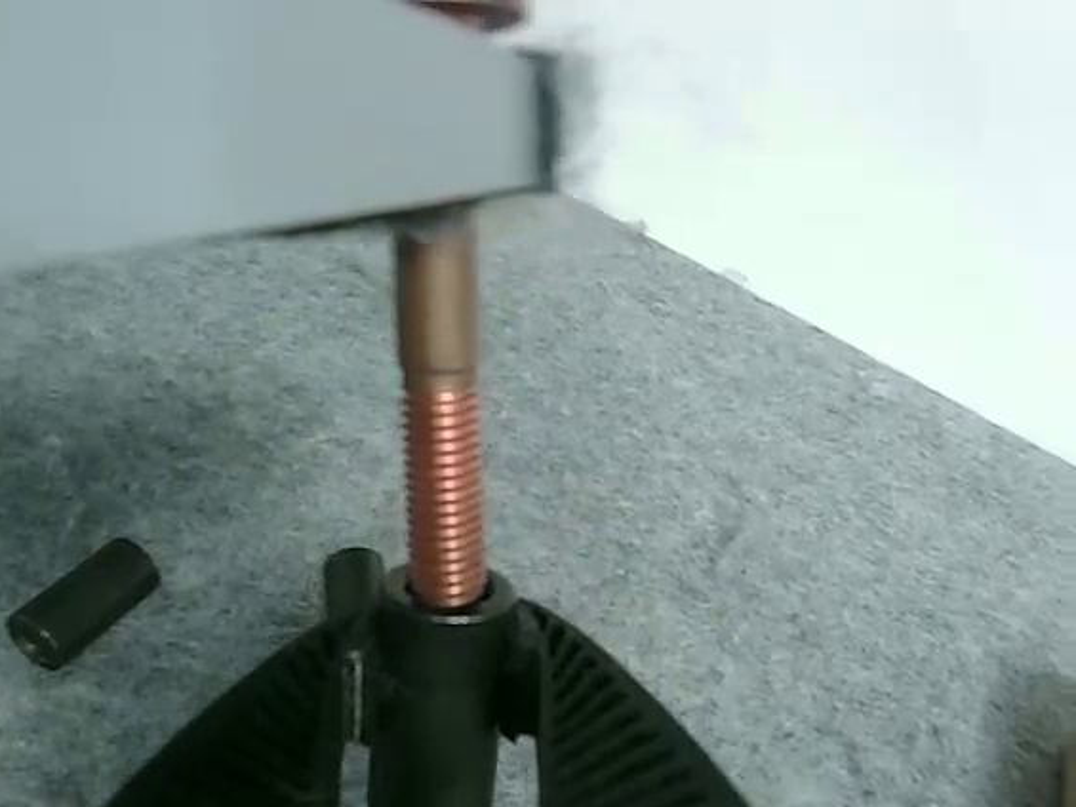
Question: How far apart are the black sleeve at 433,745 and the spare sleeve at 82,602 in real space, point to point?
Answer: 136 millimetres.

